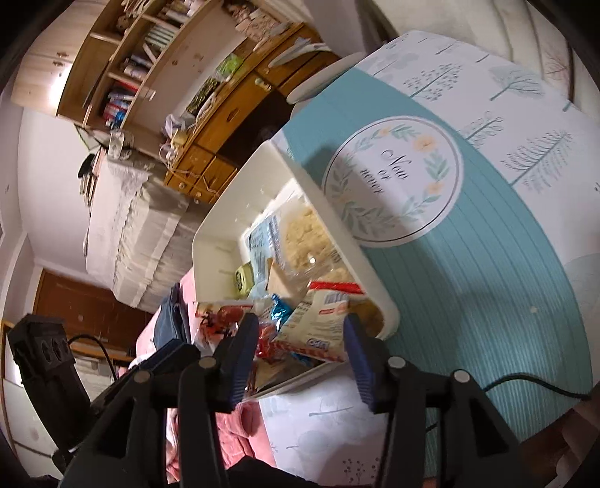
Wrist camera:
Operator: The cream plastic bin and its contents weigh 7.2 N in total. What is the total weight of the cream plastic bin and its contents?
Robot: 7.2 N
Operator: Which one's nearer, the spot at x=392, y=182 or point x=174, y=237?
Robot: spot at x=392, y=182
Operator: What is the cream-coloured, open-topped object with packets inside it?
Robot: It is a plastic storage bin holding what look like packaged snacks.
Operator: Is point x=390, y=136 or is point x=332, y=227 the farther one from the camera?
Robot: point x=390, y=136
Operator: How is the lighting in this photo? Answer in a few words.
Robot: Soft indoor light, with darker edges
Operator: I want the one farther from the camera, point x=159, y=120 or point x=315, y=167.
Robot: point x=159, y=120
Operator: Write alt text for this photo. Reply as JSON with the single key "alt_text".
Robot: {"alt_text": "A tilted view of a cream plastic bin of packaged food on a blue and white patterned tablecloth, with black gripper parts in the foreground and a room with wooden furniture behind."}
Operator: Is point x=124, y=147 or point x=416, y=127 the nearer one?
Robot: point x=416, y=127
